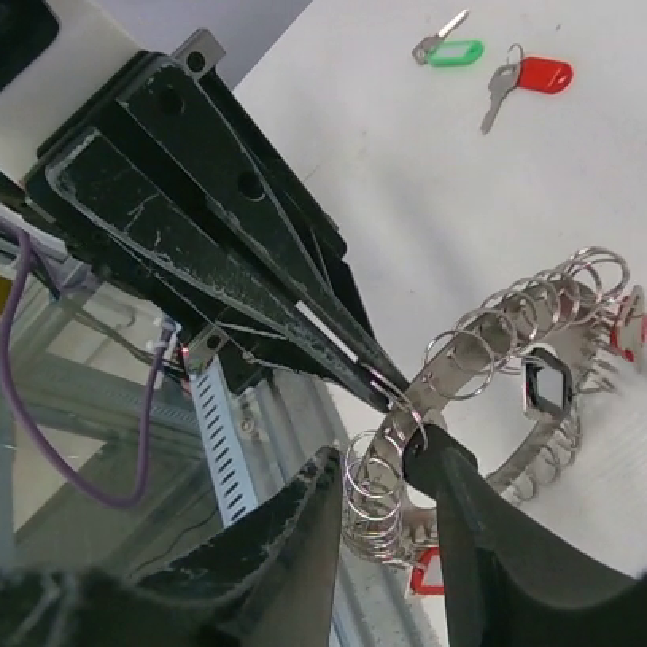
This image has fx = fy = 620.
> left or right: gripper position relative to the small silvery key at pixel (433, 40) in the image?
left
> I'm trying to figure out the layout here. Is the red tag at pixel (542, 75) on the left or the right of the small silvery key in the photo?
right
